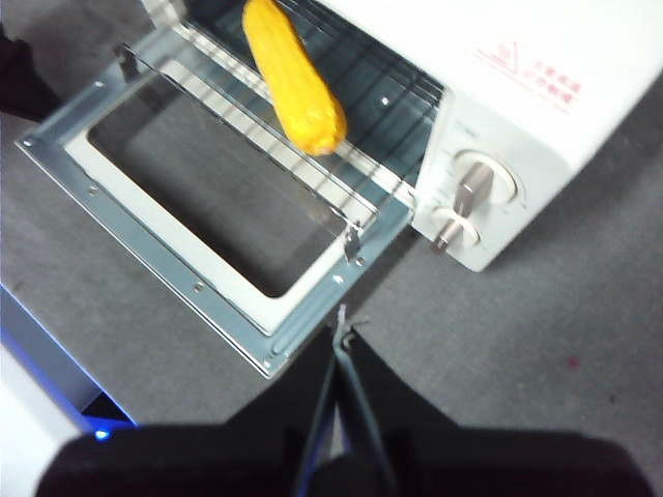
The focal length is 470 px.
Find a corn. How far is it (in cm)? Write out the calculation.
Position in the image: (293, 78)
Opposite edges: (267, 89), (311, 63)
Span in pixels = √((311 - 267)² + (89 - 63)²) = 51 px
Actual span ≈ 3.5 cm
Depth = focal length × actual span / span in pixels = 470 × 3.5 / 51 = 32.3 cm
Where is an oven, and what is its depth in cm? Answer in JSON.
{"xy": [559, 61], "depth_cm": 20.6}
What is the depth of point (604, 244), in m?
0.389
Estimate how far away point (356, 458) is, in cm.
8.5
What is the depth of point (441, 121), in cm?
23.3
